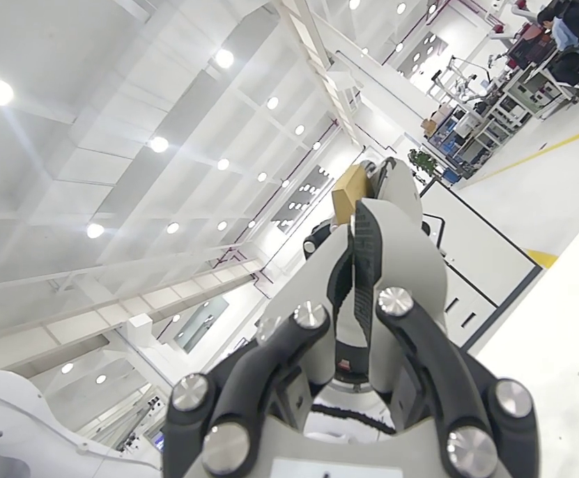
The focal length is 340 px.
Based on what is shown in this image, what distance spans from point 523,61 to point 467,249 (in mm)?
3980

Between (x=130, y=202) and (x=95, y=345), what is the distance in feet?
7.282

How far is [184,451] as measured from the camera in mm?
75

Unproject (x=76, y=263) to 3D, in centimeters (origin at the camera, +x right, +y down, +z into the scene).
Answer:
(-303.6, 33.5, 505.2)

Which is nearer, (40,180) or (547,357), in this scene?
(547,357)

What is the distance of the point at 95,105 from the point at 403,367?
420.2 centimetres

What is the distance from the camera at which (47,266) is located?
4734 mm

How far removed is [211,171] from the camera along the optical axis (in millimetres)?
5773

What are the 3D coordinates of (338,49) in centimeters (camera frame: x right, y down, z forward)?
(77.6, -303.3, 508.8)

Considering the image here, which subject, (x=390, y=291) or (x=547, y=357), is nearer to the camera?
(x=390, y=291)

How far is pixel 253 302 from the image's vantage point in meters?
7.462

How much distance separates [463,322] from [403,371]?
2.202 metres

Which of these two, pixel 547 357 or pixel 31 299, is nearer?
pixel 547 357

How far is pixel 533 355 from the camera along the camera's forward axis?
390mm

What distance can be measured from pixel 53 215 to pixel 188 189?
1.977 m

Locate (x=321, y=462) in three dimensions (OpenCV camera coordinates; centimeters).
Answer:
(0.6, 4.3, 6.5)

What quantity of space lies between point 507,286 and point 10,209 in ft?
15.720

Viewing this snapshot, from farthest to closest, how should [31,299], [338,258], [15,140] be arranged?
[31,299] → [15,140] → [338,258]

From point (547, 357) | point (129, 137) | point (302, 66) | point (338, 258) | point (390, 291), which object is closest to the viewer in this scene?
point (390, 291)

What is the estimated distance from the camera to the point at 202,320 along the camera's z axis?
7125 mm

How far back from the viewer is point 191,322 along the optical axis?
699.9 cm

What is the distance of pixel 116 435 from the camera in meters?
6.657

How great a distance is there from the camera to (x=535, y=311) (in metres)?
0.440
